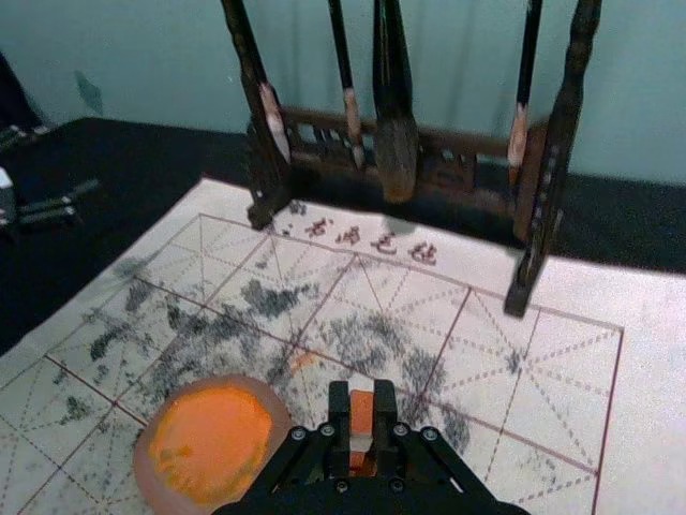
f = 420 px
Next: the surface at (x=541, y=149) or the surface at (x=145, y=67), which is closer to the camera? the surface at (x=541, y=149)
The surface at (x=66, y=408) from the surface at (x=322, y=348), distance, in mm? 198 mm
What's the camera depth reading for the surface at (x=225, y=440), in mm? 257 mm
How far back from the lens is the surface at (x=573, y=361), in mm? 265 mm
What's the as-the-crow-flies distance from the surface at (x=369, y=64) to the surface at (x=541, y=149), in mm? 225 mm
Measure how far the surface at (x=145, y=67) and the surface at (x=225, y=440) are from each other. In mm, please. 542 mm
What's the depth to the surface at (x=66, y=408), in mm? 314 mm
